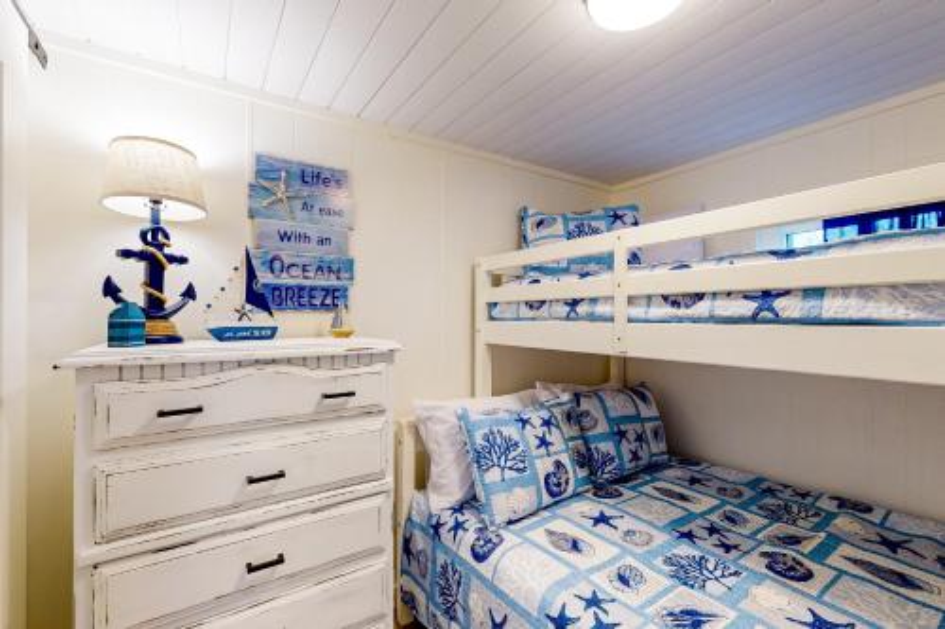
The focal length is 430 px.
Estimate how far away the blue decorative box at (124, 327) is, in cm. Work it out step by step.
Edge pixels: (127, 301), (127, 347)
True size ≈ 12.5 cm
Apparent size = 347 - 301 = 46 px
Depth = focal length · true size / apparent size = 430 · 12.5 / 46 = 116.8 cm
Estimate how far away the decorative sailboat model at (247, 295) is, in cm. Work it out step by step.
Edge pixels: (245, 248), (245, 340)
True size ≈ 34.3 cm
Apparent size = 340 - 248 = 92 px
Depth = focal length · true size / apparent size = 430 · 34.3 / 92 = 160.3 cm
